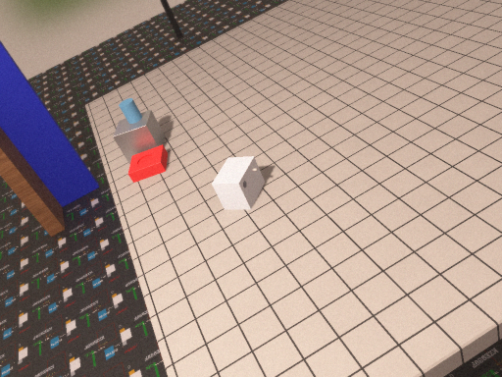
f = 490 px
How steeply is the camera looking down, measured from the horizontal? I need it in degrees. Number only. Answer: 35
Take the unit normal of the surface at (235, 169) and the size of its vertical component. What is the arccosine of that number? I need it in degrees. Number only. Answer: 0
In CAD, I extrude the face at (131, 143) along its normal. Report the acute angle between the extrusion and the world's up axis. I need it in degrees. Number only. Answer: 90
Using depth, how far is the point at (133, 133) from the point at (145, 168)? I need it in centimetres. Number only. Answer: 9.1
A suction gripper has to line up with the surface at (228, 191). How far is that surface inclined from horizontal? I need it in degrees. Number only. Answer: 90
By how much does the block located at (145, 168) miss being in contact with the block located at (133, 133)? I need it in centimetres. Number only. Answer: 1.1
